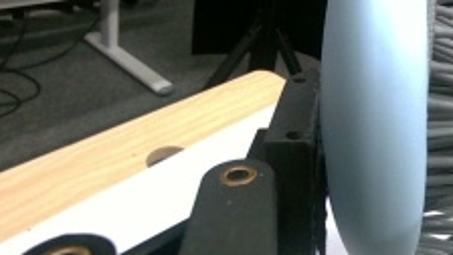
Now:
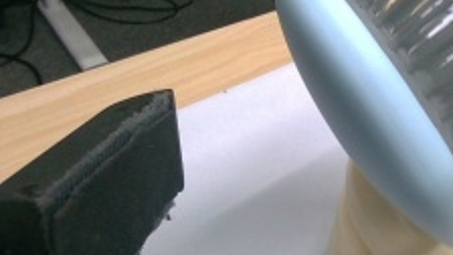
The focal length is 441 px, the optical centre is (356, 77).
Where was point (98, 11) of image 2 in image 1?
out of view
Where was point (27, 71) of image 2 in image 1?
out of view
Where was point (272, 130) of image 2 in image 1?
out of view
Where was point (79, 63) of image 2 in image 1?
out of view
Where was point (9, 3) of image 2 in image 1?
out of view
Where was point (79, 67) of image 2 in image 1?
out of view
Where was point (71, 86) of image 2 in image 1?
out of view
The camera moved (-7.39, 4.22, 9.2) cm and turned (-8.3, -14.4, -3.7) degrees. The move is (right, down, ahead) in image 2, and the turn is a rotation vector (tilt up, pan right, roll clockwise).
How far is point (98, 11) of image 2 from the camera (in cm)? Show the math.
In image 1: out of view, so can't triangulate
Estimated depth ≈ 144.9 cm
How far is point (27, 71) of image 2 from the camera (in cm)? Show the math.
In image 1: out of view, so can't triangulate
Estimated depth ≈ 121.4 cm
